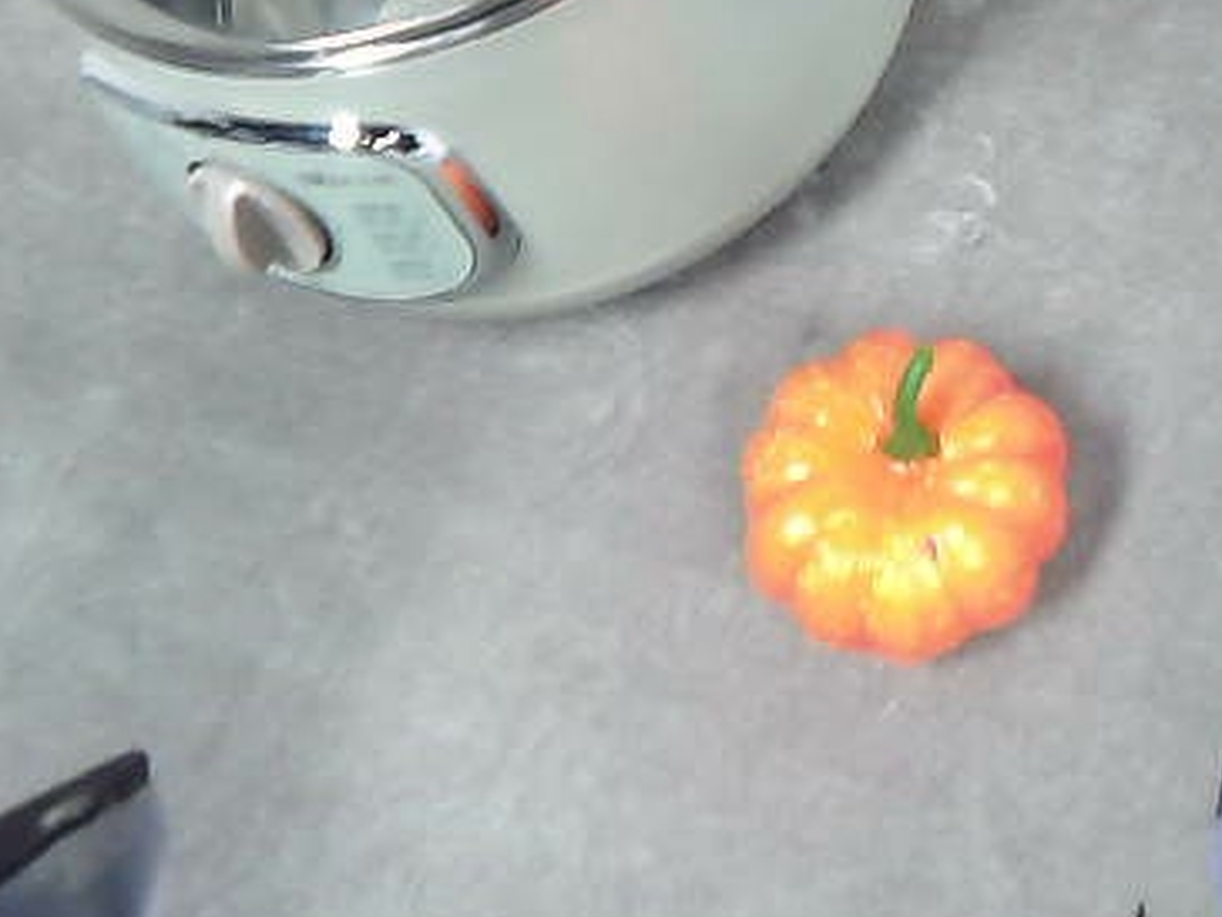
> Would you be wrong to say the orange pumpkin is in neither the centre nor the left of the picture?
no
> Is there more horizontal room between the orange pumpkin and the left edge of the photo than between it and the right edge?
yes
